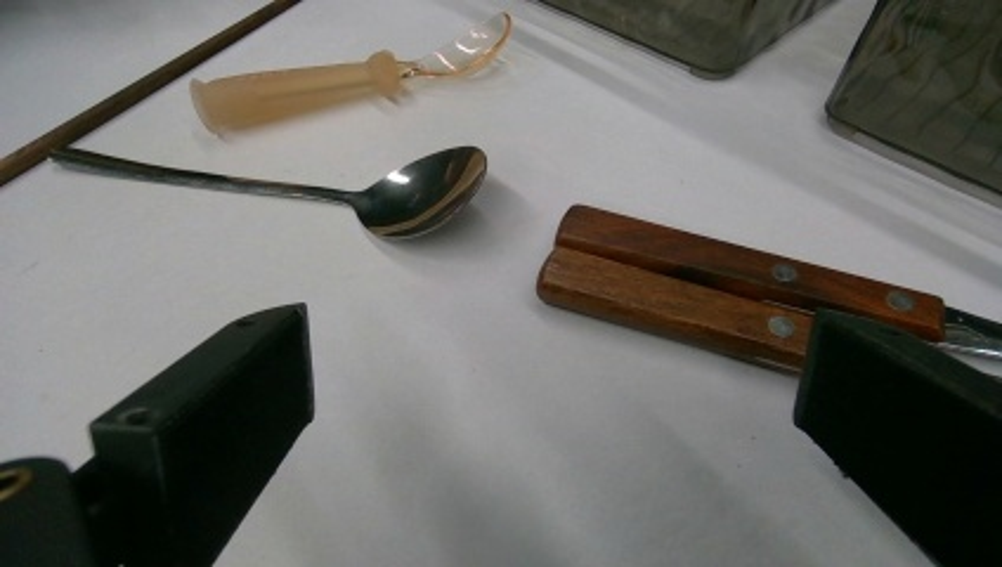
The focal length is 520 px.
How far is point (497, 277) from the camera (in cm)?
15.1
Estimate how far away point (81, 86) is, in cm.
23.9
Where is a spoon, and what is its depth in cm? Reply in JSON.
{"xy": [242, 100], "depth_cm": 19.7}
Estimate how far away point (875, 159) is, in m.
0.166
